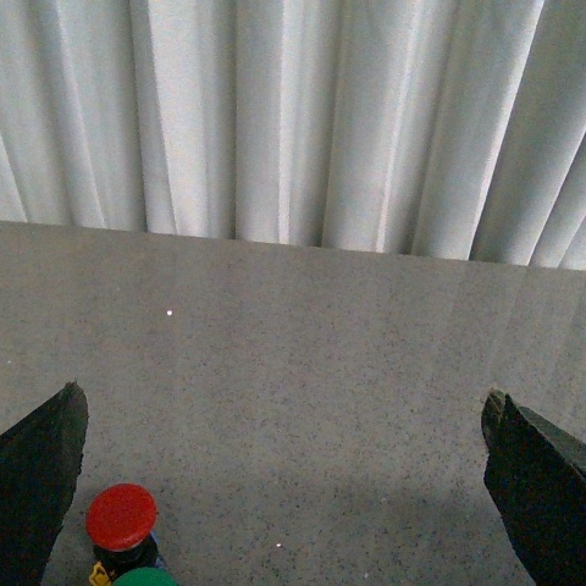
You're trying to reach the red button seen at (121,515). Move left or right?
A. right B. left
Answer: B
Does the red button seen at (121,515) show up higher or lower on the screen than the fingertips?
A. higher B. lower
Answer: B
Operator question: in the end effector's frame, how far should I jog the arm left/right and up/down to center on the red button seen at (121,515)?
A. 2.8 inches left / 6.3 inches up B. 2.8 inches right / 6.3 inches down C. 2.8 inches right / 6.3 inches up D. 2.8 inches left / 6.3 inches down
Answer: D
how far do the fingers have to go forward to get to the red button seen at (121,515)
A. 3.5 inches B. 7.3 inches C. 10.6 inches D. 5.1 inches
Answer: A
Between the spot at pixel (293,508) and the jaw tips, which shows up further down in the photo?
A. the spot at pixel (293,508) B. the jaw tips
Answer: A
